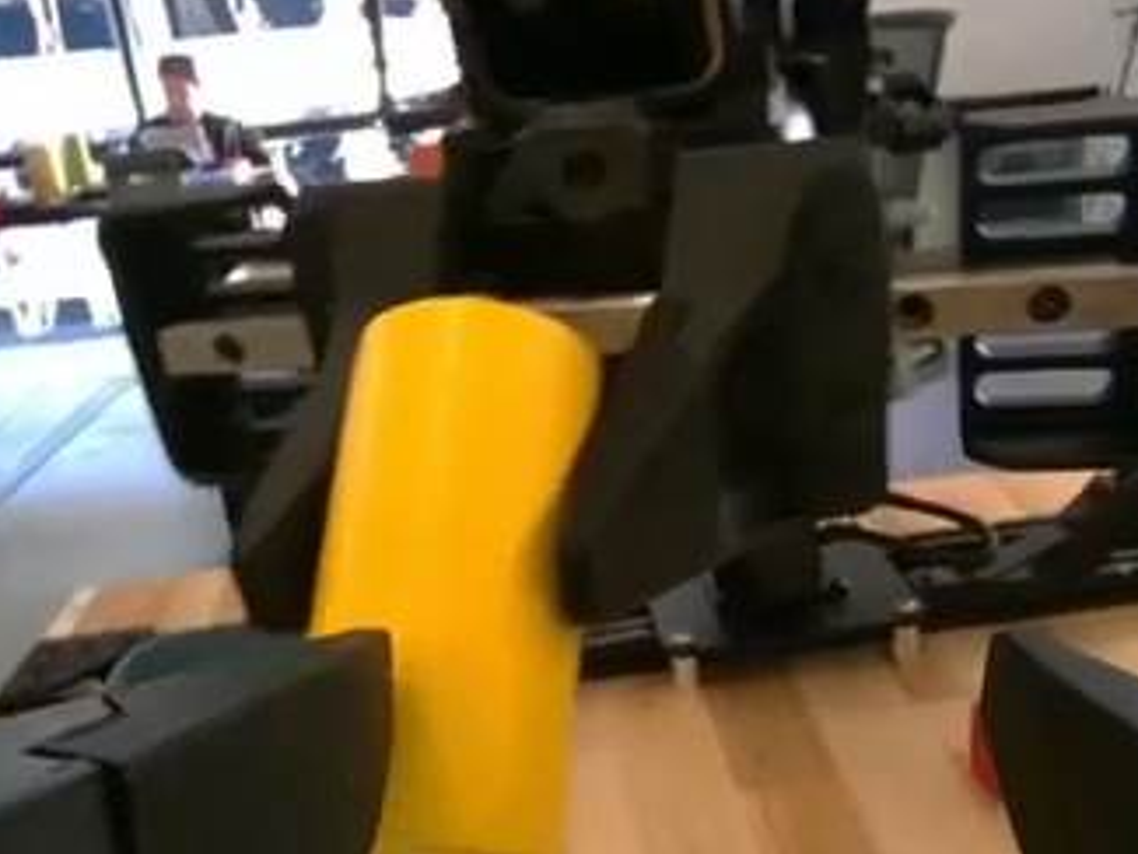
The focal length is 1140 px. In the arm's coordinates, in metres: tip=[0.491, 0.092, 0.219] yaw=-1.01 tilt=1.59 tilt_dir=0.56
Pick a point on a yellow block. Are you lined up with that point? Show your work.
Yellow block: pixel (474, 372)
Spot straight below the gripper: below the image
Offset right in the image ≈ -0.018 m
Offset up in the image ≈ 0.022 m
Image right, in the arm's axes = (cos(yaw), sin(yaw)) = (cos(-1.01), sin(-1.01)) = (0.532, -0.847)
Image up, in the arm's axes = (-sin(yaw), cos(yaw)) = (0.847, 0.532)
Move = offset right × image right + offset up × image up = -0.018 × (0.532, -0.847) + 0.022 × (0.847, 0.532) = (0.009, 0.027) m
New position = tip + move = (0.491, 0.092) + (0.009, 0.027) = (0.500, 0.119) m
Distance to move = √(0.009² + 0.027²) = 0.028 m
Lined up (within 0.02 m)? 0.028 ≥ 0.02, so no
